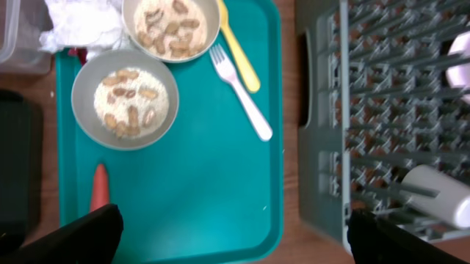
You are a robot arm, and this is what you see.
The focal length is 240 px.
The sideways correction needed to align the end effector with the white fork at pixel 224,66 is 1.7 centimetres left.
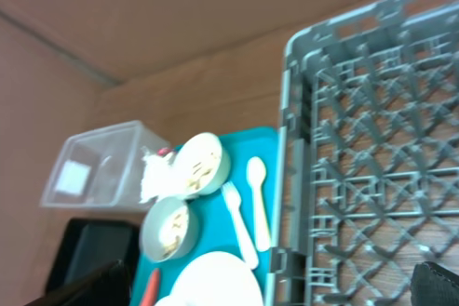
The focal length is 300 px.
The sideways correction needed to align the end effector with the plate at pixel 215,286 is 9.0 centimetres left.
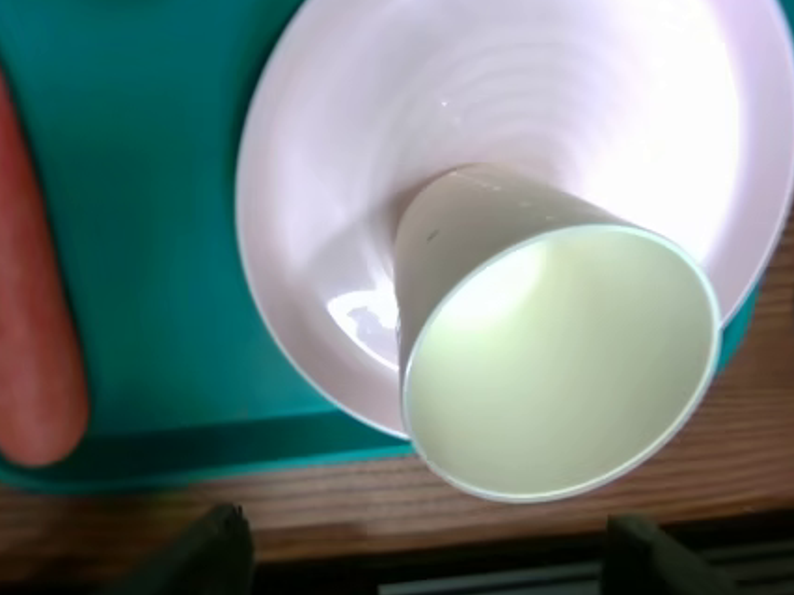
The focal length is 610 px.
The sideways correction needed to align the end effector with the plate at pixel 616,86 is 6.2 centimetres right.
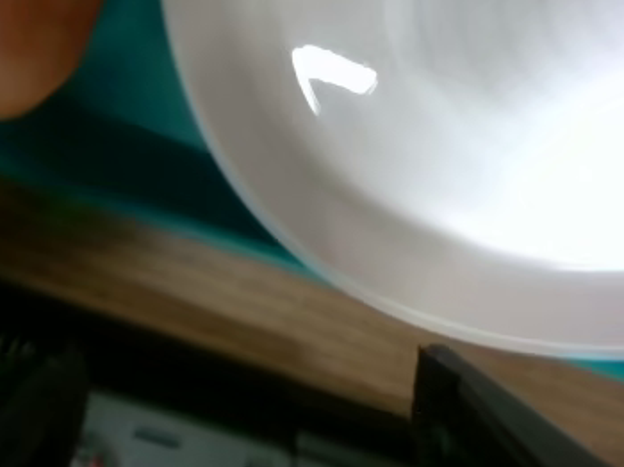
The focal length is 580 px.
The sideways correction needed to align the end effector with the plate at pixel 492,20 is 4.7 centimetres right.
